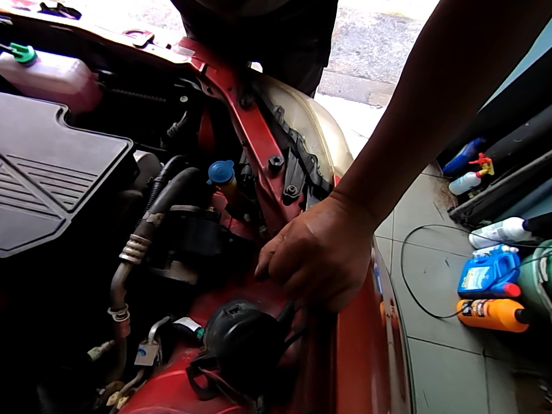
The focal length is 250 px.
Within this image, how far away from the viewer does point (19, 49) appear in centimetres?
53.3

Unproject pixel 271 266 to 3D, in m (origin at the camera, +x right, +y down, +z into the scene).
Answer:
(-0.005, 0.057, 0.239)

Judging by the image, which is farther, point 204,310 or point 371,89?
point 371,89

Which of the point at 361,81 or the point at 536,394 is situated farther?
the point at 361,81

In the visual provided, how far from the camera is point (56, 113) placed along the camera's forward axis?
0.41 m

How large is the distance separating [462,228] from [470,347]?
466mm

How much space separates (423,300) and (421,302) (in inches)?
0.40

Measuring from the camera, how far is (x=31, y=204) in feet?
1.01

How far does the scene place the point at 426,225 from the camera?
1138 millimetres

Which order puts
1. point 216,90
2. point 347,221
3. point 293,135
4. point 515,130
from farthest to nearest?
point 515,130, point 216,90, point 293,135, point 347,221

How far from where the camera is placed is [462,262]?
1041mm

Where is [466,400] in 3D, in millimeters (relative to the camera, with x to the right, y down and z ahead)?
(673, 685, 881)

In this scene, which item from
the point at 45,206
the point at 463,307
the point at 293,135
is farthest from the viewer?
the point at 463,307

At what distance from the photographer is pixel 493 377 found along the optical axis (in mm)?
913

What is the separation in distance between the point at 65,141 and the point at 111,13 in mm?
2152

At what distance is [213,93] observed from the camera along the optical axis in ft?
1.64

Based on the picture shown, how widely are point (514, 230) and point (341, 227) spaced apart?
3.248 ft

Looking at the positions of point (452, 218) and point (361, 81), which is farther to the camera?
point (361, 81)

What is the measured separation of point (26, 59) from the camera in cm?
53.4

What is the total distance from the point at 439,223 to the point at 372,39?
1.23m

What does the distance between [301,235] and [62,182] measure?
0.33 metres

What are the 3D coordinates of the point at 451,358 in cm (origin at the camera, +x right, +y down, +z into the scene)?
(67.3, 58.2, 95.9)

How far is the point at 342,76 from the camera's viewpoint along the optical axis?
58.39 inches
